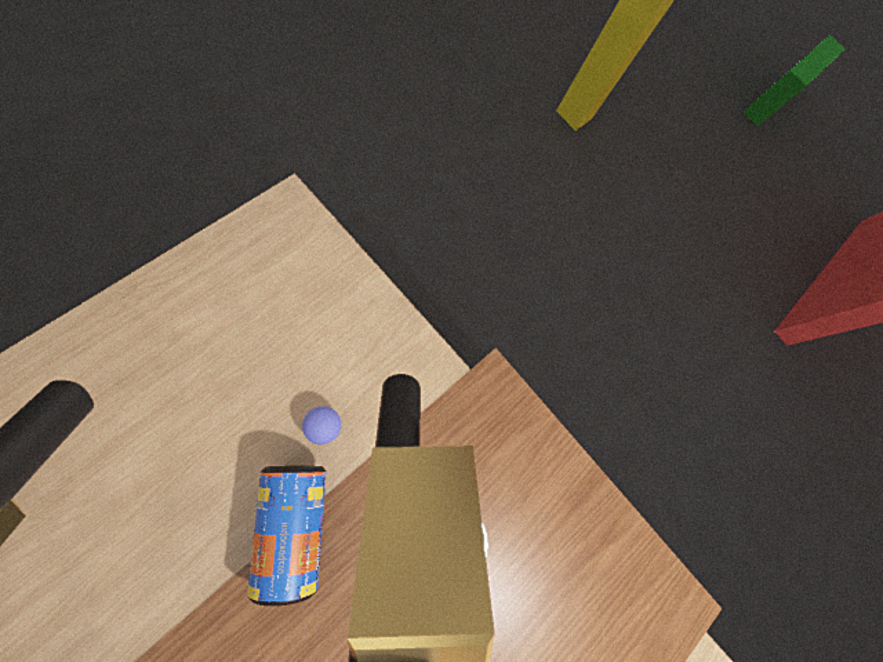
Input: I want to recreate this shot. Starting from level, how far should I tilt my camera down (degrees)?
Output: 72
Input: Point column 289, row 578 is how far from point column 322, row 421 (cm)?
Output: 14.9
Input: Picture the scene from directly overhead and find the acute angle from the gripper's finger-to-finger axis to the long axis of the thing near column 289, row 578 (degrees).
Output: 89
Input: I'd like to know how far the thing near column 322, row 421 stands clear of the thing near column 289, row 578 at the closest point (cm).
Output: 2.3
